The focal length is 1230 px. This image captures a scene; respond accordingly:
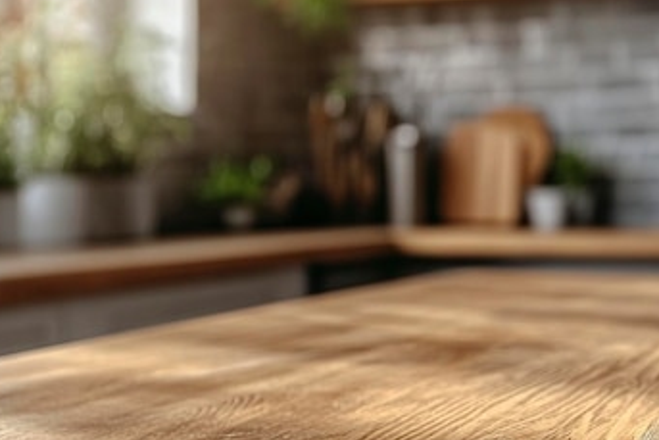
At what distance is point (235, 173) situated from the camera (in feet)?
12.6

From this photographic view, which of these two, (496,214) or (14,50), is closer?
(14,50)

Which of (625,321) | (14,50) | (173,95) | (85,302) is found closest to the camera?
(625,321)

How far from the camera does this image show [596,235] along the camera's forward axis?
3.49m

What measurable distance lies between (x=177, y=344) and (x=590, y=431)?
60cm

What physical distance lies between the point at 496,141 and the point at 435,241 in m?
0.73

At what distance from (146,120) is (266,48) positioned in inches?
38.8

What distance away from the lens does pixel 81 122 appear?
328cm

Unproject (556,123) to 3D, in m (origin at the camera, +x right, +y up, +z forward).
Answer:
(0.77, 0.33, 4.16)

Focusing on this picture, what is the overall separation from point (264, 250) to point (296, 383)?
6.45 ft

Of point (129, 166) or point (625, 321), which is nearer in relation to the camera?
point (625, 321)

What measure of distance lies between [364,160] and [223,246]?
1.18 m

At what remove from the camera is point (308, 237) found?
11.7 feet

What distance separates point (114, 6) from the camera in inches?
149

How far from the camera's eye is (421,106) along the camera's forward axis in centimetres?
438

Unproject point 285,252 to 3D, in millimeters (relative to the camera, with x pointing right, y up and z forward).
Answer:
(-111, -83, 3115)

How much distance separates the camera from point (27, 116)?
10.6 feet

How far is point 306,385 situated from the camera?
109 centimetres

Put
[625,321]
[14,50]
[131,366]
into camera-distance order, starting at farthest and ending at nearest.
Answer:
[14,50] > [625,321] > [131,366]

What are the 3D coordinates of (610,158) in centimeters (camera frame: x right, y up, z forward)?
(94, 21, 409)

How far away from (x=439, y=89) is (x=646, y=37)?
75 centimetres

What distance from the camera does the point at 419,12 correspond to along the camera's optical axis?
437 centimetres

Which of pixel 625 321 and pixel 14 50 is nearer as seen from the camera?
pixel 625 321
